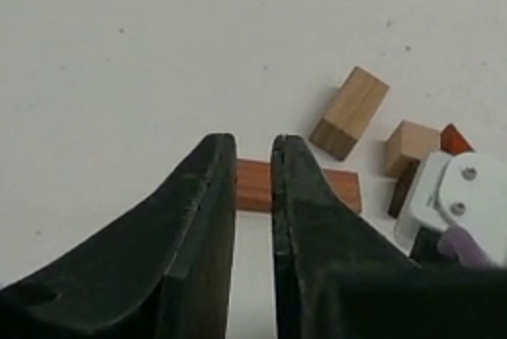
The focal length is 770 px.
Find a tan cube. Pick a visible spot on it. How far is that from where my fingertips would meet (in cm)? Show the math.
Where the fingertips would meet: at (251, 150), depth ≈ 14.9 cm
Tan cube: at (400, 153), depth ≈ 51.4 cm
Forward = object depth - fingertip depth = 51.4 - 14.9 = 36.5 cm
Right of the fingertips ≈ 8.6 cm
Down from the fingertips ≈ 4.3 cm
Total distance = √(forward² + right² + down²) = √(36.5² + 8.6² + 4.3²) = 37.7 cm
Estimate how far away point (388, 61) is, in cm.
59.9
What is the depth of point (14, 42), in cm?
51.4
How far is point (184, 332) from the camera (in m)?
0.085
